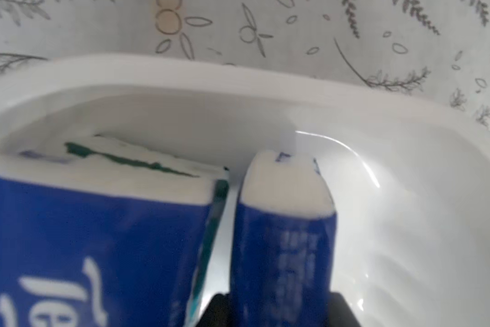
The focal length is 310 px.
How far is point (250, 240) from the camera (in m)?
0.074
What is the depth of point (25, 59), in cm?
11.1
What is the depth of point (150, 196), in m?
0.069
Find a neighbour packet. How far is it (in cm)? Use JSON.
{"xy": [88, 240], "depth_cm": 6.5}
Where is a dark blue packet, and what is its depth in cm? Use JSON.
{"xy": [282, 240], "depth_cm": 7.4}
